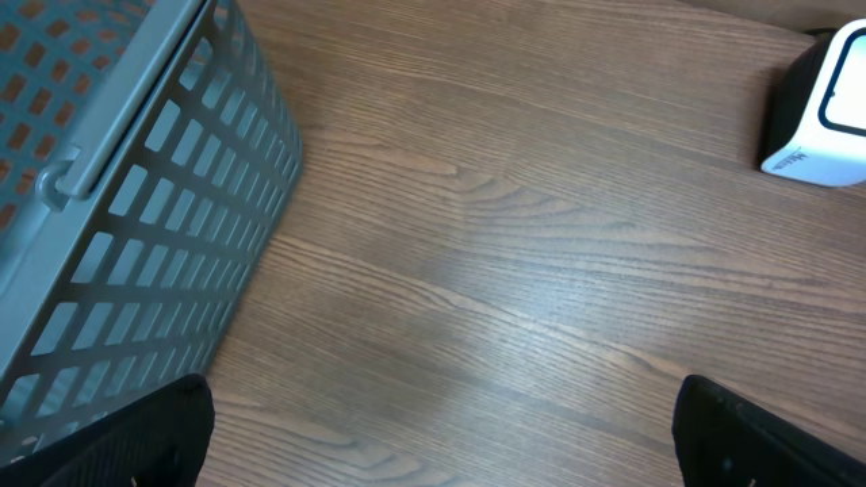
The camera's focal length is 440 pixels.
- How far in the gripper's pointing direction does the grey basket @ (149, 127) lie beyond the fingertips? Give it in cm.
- 13.5 centimetres
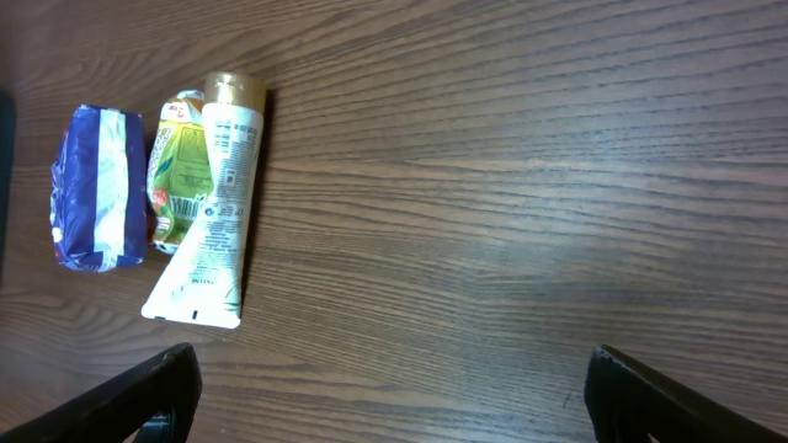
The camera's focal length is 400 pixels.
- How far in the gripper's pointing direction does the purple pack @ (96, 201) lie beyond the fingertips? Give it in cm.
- 22.1 centimetres
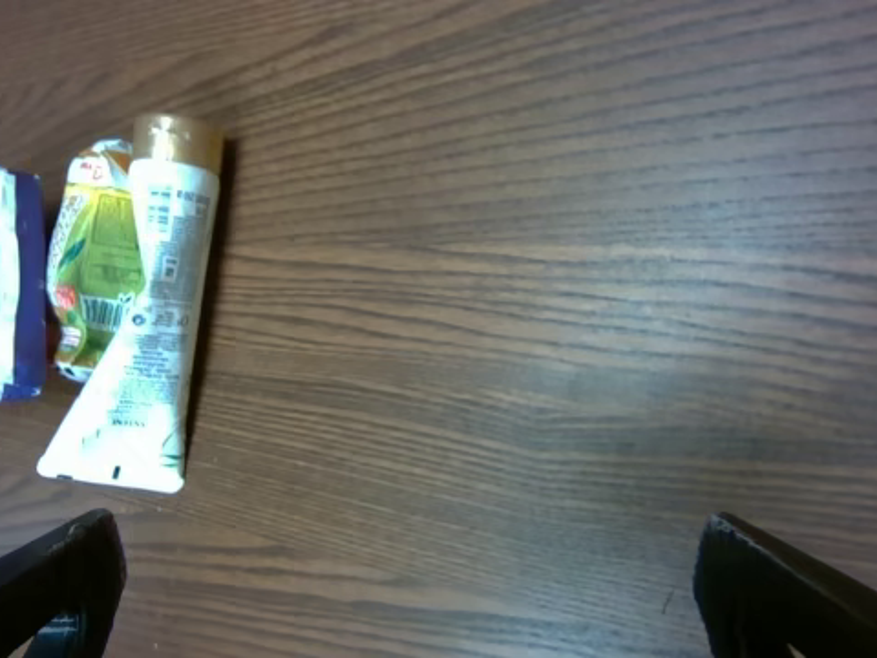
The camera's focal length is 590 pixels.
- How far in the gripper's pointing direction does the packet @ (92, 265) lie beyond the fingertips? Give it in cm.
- 25.0 centimetres
